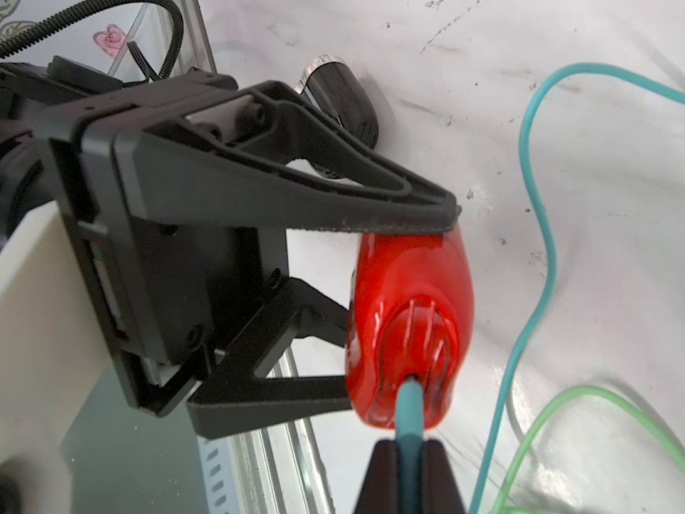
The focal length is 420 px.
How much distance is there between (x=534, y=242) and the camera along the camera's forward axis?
0.188m

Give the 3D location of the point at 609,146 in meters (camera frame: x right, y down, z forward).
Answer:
(0.118, -0.045, 0.167)

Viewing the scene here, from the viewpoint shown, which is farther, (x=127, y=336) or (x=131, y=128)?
(x=127, y=336)

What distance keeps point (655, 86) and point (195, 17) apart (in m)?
0.470

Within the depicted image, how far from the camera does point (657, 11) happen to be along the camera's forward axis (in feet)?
0.510

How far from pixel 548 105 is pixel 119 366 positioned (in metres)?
0.199

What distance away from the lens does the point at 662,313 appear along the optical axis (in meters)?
0.149

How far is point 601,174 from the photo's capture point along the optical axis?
0.551 feet

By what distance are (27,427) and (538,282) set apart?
17.8 centimetres

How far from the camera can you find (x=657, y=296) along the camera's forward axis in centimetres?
15.0

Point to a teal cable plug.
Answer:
(409, 404)

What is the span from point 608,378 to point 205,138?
169 mm

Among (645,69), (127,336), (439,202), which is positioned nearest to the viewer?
(439,202)

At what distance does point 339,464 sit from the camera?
0.268 meters

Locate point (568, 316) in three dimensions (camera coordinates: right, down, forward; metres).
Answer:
(0.101, 0.024, 0.175)

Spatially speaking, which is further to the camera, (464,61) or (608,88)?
(464,61)

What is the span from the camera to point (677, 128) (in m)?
0.148

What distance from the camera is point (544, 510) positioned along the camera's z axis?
0.177 m
